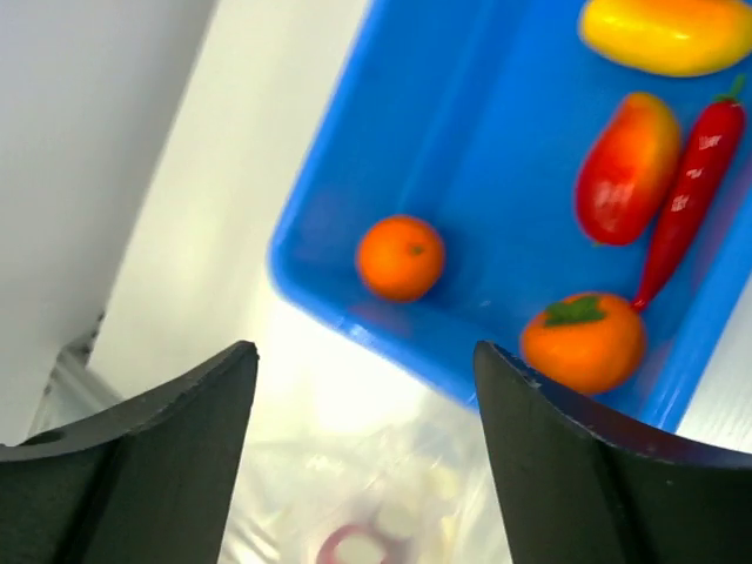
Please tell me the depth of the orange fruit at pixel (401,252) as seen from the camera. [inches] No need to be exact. 15 in.
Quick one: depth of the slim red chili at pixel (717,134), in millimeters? 315 mm.
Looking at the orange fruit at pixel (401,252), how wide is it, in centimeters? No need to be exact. 8 cm.
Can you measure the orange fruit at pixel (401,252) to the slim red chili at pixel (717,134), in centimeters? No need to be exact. 24 cm.
